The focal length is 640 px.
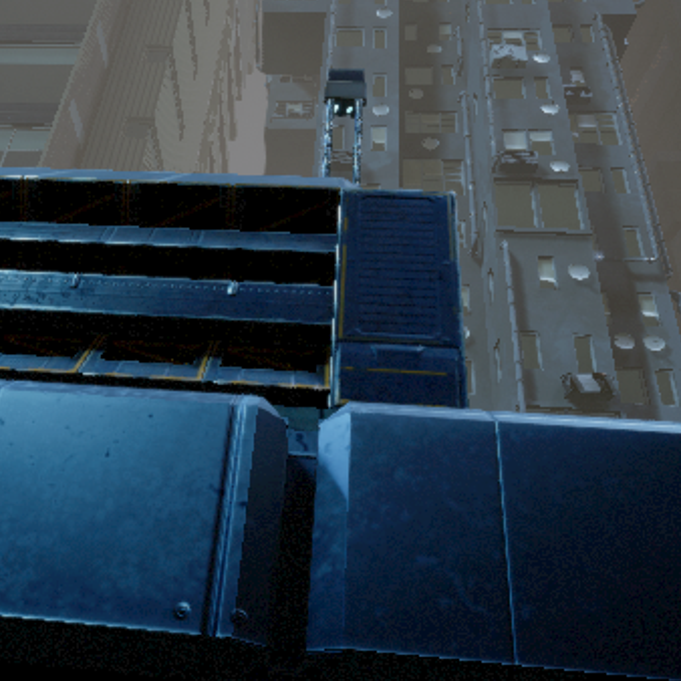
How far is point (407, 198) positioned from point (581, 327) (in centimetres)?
1870

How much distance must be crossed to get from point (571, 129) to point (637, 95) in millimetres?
35114

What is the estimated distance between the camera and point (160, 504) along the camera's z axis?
1.69m

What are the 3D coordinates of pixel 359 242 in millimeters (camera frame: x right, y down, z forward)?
(62, -399, 2927)

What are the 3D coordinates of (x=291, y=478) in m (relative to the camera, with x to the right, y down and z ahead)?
(-0.18, 0.49, 2.23)

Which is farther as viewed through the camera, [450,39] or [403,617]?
[450,39]

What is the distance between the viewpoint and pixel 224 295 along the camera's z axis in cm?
272

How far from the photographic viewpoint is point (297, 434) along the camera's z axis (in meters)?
2.34

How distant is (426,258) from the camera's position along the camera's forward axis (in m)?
2.89

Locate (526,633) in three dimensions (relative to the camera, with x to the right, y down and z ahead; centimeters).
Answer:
(46, 73, 158)

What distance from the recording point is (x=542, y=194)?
24.1 metres

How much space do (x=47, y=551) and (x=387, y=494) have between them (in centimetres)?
94

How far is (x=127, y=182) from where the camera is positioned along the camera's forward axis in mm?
3063

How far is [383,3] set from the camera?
3048 centimetres

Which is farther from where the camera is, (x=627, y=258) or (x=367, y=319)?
(x=627, y=258)

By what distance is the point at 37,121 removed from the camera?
95.0 ft

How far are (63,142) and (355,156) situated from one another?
26475 millimetres

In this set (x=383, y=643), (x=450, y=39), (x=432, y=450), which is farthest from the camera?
(x=450, y=39)

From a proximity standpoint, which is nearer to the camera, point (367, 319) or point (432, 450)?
point (432, 450)

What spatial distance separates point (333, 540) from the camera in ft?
5.61

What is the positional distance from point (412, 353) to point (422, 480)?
0.86 meters

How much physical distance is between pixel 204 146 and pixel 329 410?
49538 mm

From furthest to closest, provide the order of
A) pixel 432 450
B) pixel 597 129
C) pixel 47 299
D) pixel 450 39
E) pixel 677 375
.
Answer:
pixel 450 39 > pixel 597 129 > pixel 677 375 > pixel 47 299 > pixel 432 450
